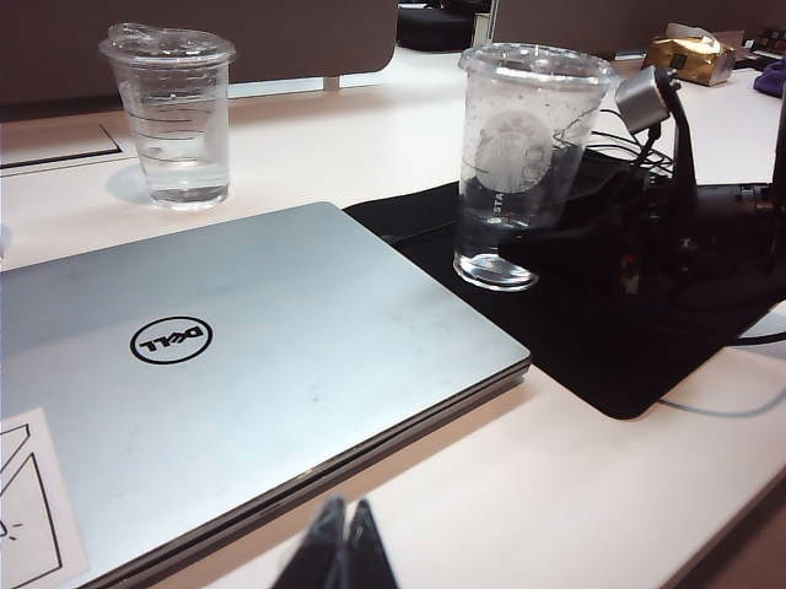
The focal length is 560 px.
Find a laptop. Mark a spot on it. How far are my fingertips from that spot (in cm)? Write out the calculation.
Where the fingertips would meet: at (348, 519), depth ≈ 9.5 cm
Laptop: at (222, 368), depth ≈ 28.4 cm
Forward = object depth - fingertip depth = 28.4 - 9.5 = 18.9 cm
Right of the fingertips ≈ -8.3 cm
Down from the fingertips ≈ -0.1 cm
Distance = √(forward² + right² + down²) = √(18.9² + (-8.3)² + (-0.1)²) = 20.6 cm
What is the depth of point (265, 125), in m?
0.659
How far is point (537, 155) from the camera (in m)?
0.327
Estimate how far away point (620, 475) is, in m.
0.273
